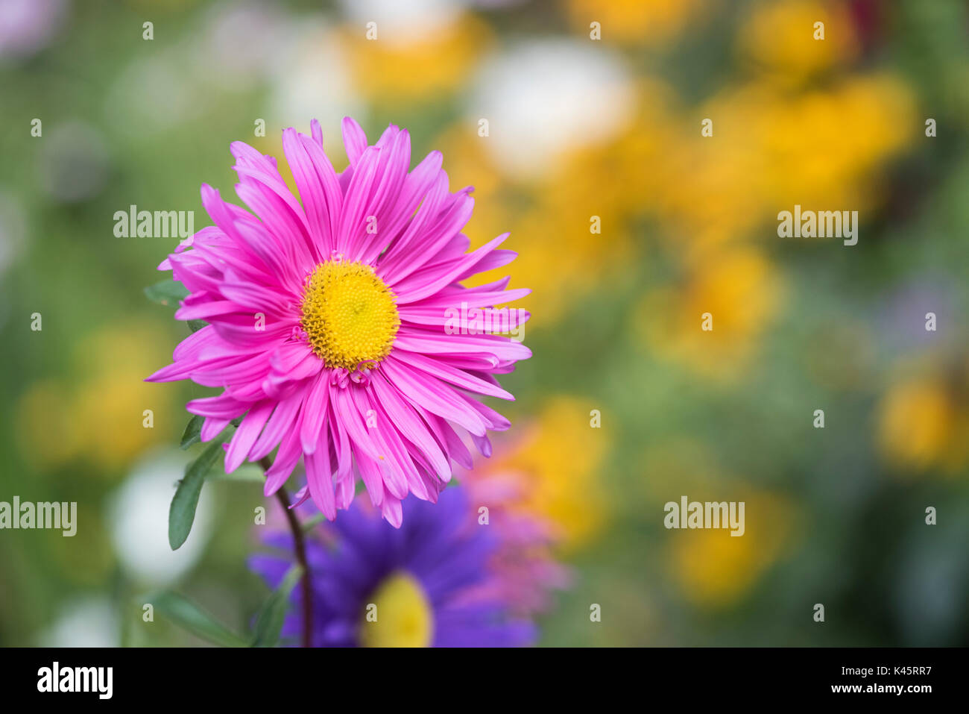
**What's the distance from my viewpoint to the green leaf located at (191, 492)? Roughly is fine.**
About 227 mm.

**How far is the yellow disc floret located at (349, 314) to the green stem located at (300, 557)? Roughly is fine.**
About 47 mm.

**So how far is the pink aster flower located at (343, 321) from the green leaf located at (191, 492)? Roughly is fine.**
About 44 mm.

